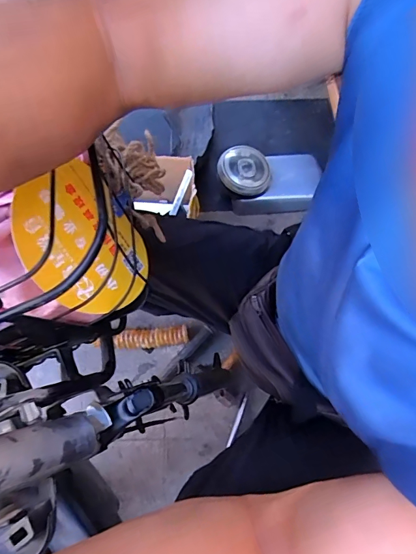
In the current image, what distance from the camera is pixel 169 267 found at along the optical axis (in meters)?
0.617

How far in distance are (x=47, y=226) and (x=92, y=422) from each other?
8.05 inches

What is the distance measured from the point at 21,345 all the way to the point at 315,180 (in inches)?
38.03

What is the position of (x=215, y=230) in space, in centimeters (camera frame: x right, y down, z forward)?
(1.3, -7.7, 67.7)

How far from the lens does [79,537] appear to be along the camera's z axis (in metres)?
0.468

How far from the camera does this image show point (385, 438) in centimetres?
25.6

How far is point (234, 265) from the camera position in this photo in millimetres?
632

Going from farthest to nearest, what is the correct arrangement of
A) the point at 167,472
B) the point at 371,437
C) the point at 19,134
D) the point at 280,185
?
1. the point at 280,185
2. the point at 167,472
3. the point at 371,437
4. the point at 19,134

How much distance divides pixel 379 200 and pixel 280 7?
12.3cm

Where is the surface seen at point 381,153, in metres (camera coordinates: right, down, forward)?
(0.103, -0.073, 0.237)

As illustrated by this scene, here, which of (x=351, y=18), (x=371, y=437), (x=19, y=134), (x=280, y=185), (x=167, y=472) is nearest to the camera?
(x=351, y=18)

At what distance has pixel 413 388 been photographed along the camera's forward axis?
242mm

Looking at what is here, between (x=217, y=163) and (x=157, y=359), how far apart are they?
0.554m

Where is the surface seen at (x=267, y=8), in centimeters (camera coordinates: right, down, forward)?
(3.4, -15.2, 23.4)

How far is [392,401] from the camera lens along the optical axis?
25.5cm

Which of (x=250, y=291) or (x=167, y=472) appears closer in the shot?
(x=250, y=291)

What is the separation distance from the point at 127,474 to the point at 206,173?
791 mm

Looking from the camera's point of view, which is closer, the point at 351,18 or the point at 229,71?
the point at 351,18

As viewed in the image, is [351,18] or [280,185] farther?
[280,185]

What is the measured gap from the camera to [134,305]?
1.423 feet

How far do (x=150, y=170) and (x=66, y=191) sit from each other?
21.0 centimetres

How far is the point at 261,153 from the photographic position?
1113 mm

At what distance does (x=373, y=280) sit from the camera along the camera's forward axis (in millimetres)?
241
